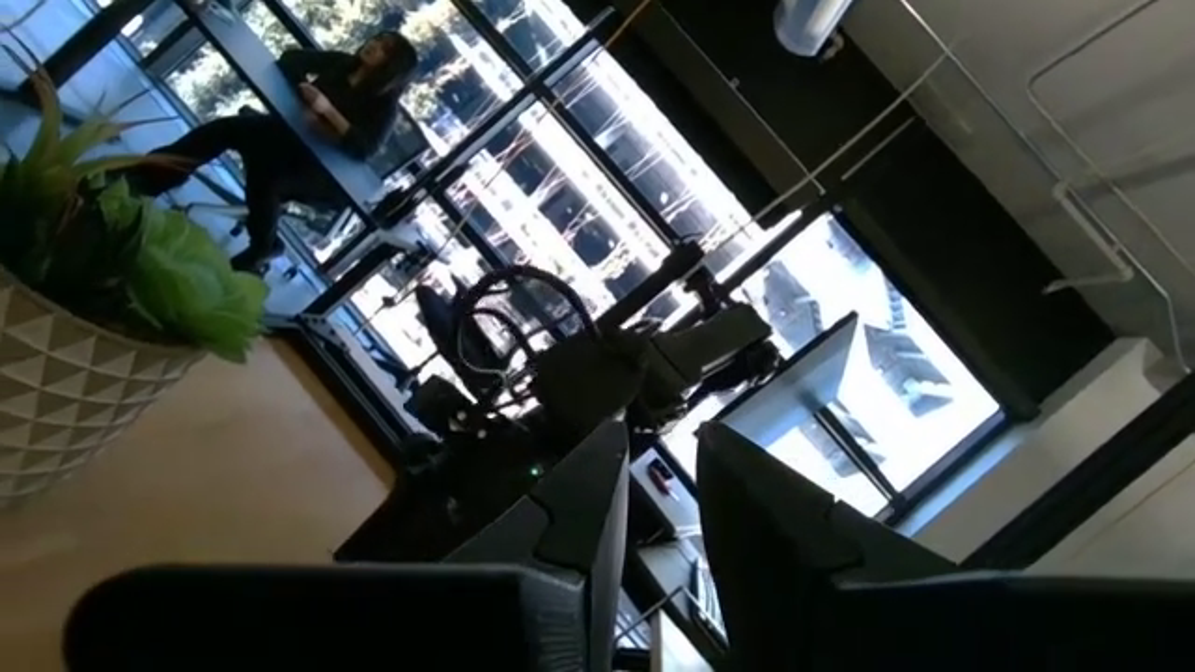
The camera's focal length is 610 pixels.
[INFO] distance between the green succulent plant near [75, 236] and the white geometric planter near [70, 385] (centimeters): 6.9
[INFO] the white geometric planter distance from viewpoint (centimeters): 27.7
